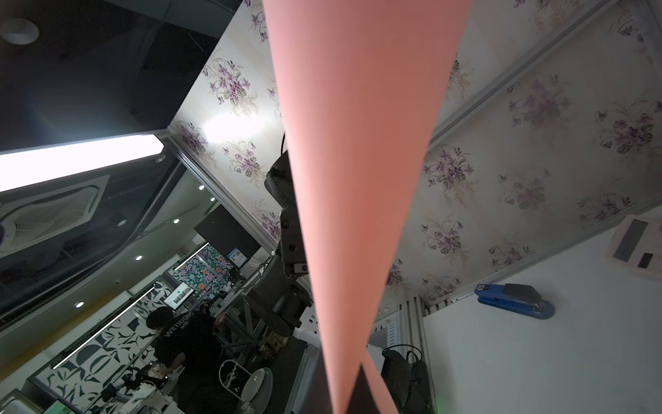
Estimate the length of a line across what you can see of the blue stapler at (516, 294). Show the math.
True size ≈ 6.5 cm
Edge pixels: (512, 311), (519, 284)
Size in the image = sqrt((519 - 512)^2 + (311 - 284)^2) = 28 px
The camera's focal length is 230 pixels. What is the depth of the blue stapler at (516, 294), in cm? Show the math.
Distance from the camera = focal length * true size / size in the image = 230 * 6.5 / 28 = 53.4 cm
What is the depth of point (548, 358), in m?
0.426
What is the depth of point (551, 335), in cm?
44.9
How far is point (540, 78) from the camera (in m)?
0.520
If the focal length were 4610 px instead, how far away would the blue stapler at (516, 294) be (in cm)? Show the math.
Distance from the camera = focal length * true size / size in the image = 4610 * 6.5 / 28 = 1070.2 cm
